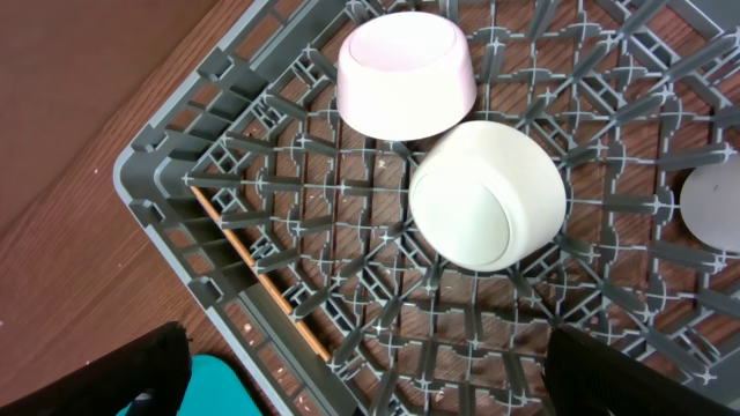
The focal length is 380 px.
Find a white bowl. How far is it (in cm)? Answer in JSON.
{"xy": [487, 190], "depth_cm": 24.8}
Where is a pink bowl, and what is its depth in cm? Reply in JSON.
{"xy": [407, 81], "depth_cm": 26.4}
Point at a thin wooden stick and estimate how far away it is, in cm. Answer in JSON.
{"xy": [306, 334], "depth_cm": 38.6}
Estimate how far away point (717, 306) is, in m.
0.29
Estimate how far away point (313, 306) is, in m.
0.38
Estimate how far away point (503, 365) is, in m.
0.36
